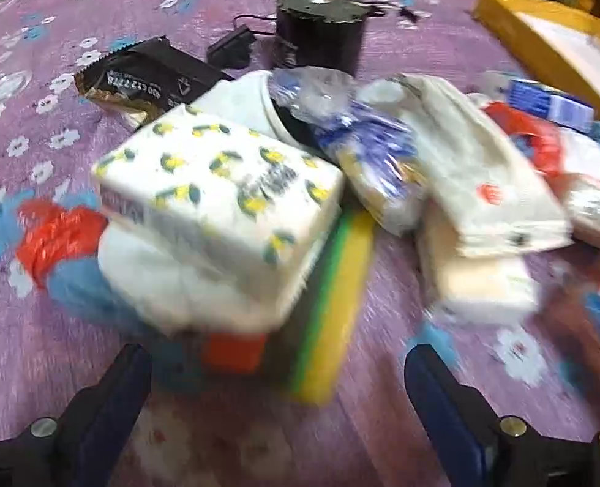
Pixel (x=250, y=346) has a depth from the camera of 11.7 cm.
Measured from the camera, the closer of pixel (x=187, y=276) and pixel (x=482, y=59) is pixel (x=187, y=276).
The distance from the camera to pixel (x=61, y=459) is 5.8 cm.
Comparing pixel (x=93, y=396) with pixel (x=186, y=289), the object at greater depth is pixel (x=186, y=289).
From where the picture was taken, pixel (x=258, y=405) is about 12.3 cm away.
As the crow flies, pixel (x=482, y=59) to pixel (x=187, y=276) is 31.5 cm.
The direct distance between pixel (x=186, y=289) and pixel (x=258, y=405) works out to 4.8 cm.
